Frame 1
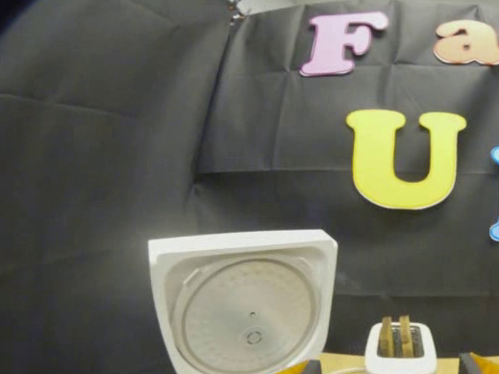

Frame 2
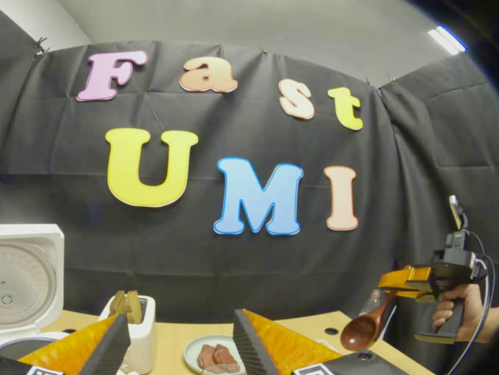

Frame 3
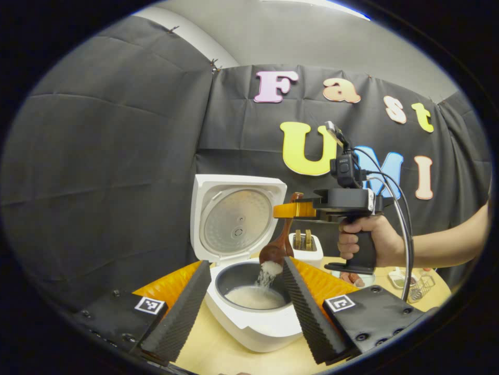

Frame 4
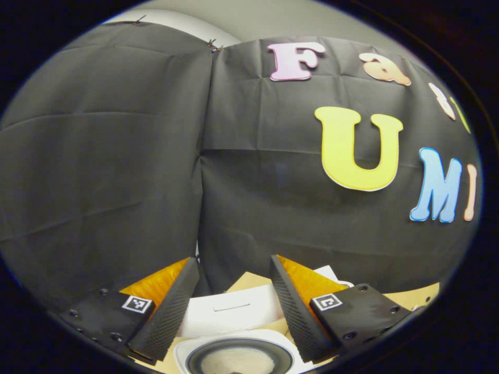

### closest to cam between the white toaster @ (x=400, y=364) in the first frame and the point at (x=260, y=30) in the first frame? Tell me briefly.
It's the white toaster @ (x=400, y=364) in the first frame.

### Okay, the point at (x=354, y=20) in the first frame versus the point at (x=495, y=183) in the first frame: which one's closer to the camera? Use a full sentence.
The point at (x=495, y=183) in the first frame is closer to the camera.

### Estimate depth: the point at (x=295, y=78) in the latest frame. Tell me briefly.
It's roughly 53.5 centimeters from the lens.

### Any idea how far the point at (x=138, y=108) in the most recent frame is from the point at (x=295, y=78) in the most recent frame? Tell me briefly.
About 64.1 centimeters, straight-line.

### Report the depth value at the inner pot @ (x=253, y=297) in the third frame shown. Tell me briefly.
Estimated at 37.8 centimeters.

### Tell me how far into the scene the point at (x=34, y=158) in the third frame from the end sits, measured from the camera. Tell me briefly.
64.2 centimeters, roughly.

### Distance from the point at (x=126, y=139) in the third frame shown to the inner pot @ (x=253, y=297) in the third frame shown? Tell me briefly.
Just about 85.5 centimeters.

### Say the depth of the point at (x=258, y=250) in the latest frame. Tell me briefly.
Estimated at 68.6 centimeters.

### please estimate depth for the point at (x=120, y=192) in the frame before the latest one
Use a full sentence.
The camera is 57.6 centimeters from the point at (x=120, y=192) in the frame before the latest one.

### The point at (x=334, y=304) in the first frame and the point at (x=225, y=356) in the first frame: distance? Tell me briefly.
They're about 57.0 centimeters apart.

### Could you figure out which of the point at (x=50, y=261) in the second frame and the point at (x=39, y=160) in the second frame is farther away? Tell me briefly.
The point at (x=39, y=160) in the second frame is further.

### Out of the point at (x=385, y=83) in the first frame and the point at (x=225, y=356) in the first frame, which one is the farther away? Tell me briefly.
Farther: the point at (x=385, y=83) in the first frame

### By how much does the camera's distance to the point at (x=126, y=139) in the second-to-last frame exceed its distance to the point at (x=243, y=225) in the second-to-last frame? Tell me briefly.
15.5 centimeters, approximately.

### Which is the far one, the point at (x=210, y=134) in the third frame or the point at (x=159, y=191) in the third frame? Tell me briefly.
Looks like the point at (x=210, y=134) in the third frame.

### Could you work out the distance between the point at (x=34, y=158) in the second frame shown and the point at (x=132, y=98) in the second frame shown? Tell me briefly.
roughly 49.8 centimeters

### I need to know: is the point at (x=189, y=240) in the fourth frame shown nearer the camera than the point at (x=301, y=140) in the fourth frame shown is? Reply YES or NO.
NO

